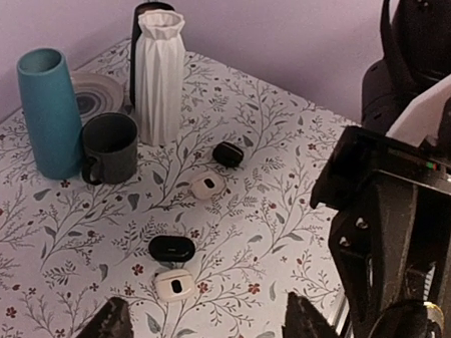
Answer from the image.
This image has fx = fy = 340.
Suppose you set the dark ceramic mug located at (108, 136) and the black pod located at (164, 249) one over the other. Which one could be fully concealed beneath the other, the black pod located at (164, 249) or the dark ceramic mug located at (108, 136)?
The black pod.
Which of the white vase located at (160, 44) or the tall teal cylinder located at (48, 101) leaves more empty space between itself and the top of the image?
The tall teal cylinder.
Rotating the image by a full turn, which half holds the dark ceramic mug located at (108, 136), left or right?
Left.
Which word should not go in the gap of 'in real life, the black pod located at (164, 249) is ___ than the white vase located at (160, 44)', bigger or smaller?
Bigger.
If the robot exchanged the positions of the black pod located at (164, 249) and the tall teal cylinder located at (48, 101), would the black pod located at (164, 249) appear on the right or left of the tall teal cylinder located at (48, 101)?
Left.
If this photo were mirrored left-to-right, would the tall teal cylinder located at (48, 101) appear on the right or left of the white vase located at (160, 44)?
Right.
